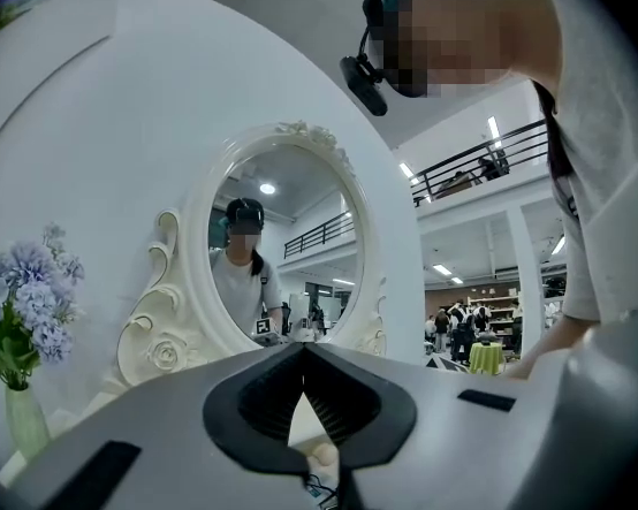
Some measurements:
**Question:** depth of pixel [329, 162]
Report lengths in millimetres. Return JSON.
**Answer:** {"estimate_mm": 540}

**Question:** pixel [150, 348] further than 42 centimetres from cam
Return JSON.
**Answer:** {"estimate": false}

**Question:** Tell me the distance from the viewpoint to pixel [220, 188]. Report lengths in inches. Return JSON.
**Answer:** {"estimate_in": 12.4}

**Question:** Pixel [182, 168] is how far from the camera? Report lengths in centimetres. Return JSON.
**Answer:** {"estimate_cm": 26.0}

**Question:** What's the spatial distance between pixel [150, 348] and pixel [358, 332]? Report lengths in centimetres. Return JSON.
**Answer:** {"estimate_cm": 45.2}

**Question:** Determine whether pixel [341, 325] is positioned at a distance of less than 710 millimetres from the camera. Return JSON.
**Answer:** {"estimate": true}

